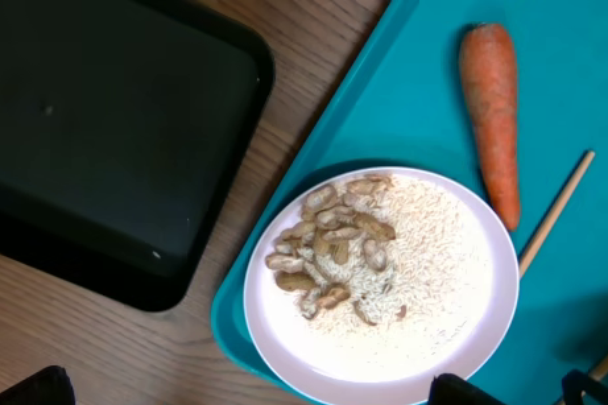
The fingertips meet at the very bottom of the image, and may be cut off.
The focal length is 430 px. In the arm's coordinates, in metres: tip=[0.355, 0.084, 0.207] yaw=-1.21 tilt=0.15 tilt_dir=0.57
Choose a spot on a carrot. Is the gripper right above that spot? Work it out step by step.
Carrot: pixel (486, 52)
Spot straight below the gripper: (261, 193)
Offset right in the picture ≈ 0.125 m
Offset up in the picture ≈ 0.088 m
Picture right, in the arm's axes = (cos(yaw), sin(yaw)) = (cos(-1.21), sin(-1.21)) = (0.353, -0.936)
Picture up, in the arm's axes = (-sin(yaw), cos(yaw)) = (0.936, 0.353)
Move = offset right × picture right + offset up × picture up = 0.125 × (0.353, -0.936) + 0.088 × (0.936, 0.353) = (0.126, -0.086) m
New position = tip + move = (0.355, 0.084) + (0.126, -0.086) = (0.481, -0.002) m
Distance to move = √(0.126² + (-0.086)²) = 0.153 m
Lined up (within 0.02 m)? 0.153 ≥ 0.02, so no
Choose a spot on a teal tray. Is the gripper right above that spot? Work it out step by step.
Teal tray: pixel (591, 44)
Spot straight below the gripper: (261, 193)
Offset right in the picture ≈ 0.196 m
Offset up in the picture ≈ 0.096 m
Picture right, in the arm's axes = (cos(yaw), sin(yaw)) = (cos(-1.21), sin(-1.21)) = (0.353, -0.936)
Picture up, in the arm's axes = (-sin(yaw), cos(yaw)) = (0.936, 0.353)
Move = offset right × picture right + offset up × picture up = 0.196 × (0.353, -0.936) + 0.096 × (0.936, 0.353) = (0.159, -0.150) m
New position = tip + move = (0.355, 0.084) + (0.159, -0.150) = (0.514, -0.066) m
Distance to move = √(0.159² + (-0.150)²) = 0.219 m
Lined up (within 0.02 m)? 0.219 ≥ 0.02, so no
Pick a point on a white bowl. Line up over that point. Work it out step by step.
White bowl: pixel (398, 393)
Spot straight below the gripper: (261, 193)
Offset right in the picture ≈ 0.107 m
Offset up in the picture ≈ -0.149 m
Picture right, in the arm's axes = (cos(yaw), sin(yaw)) = (cos(-1.21), sin(-1.21)) = (0.353, -0.936)
Picture up, in the arm's axes = (-sin(yaw), cos(yaw)) = (0.936, 0.353)
Move = offset right × picture right + offset up × picture up = 0.107 × (0.353, -0.936) + (-0.149) × (0.936, 0.353) = (-0.102, -0.153) m
New position = tip + move = (0.355, 0.084) + (-0.102, -0.153) = (0.253, -0.069) m
Distance to move = √((-0.102)² + (-0.153)²) = 0.184 m
Lined up before moving (within 0.02 m)? 0.184 ≥ 0.02, so no
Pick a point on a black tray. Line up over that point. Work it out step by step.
Black tray: pixel (44, 119)
Spot straight below the gripper: (261, 193)
Offset right in the picture ≈ -0.146 m
Offset up in the picture ≈ 0.049 m
Picture right, in the arm's axes = (cos(yaw), sin(yaw)) = (cos(-1.21), sin(-1.21)) = (0.353, -0.936)
Picture up, in the arm's axes = (-sin(yaw), cos(yaw)) = (0.936, 0.353)
Move = offset right × picture right + offset up × picture up = -0.146 × (0.353, -0.936) + 0.049 × (0.936, 0.353) = (-0.006, 0.154) m
New position = tip + move = (0.355, 0.084) + (-0.006, 0.154) = (0.349, 0.238) m
Distance to move = √((-0.006)² + 0.154²) = 0.154 m
Lined up before moving (within 0.02 m)? 0.154 ≥ 0.02, so no
